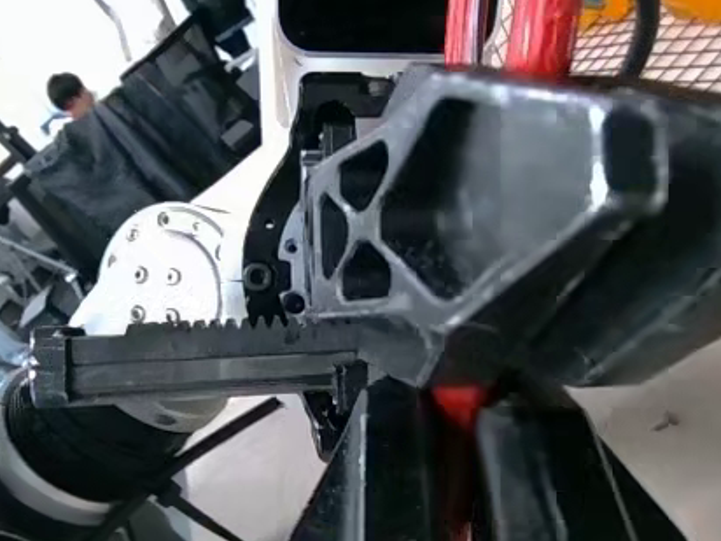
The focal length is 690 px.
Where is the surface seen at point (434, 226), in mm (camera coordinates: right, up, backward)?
(8, 4, -70)

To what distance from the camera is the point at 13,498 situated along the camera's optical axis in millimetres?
236

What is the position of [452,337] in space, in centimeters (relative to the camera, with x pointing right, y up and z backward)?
(0.9, -0.6, -6.6)

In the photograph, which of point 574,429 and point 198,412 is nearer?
point 574,429

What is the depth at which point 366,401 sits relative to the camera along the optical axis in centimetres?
7.2

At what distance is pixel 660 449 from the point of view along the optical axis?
0.197 meters

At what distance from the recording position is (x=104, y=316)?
21.1 cm

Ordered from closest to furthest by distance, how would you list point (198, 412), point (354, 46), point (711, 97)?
1. point (711, 97)
2. point (354, 46)
3. point (198, 412)

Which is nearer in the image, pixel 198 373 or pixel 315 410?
pixel 198 373

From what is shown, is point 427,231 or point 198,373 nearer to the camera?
point 427,231

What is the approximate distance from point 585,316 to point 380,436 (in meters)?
0.023

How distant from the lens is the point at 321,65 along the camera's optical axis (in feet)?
0.460

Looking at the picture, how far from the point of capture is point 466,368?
6.8 cm

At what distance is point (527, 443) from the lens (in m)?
0.065

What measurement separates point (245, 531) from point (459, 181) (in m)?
0.255

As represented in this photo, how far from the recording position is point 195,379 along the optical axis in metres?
0.108

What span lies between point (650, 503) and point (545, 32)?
44 mm

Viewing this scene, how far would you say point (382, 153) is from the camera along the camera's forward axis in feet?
0.247

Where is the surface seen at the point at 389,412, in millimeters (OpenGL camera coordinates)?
(3, -15, -70)

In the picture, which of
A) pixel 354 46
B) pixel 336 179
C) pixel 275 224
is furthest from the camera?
pixel 275 224

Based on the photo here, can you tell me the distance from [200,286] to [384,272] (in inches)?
5.12

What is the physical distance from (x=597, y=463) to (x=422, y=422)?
1.7 cm

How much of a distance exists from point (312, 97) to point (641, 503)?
0.341ft
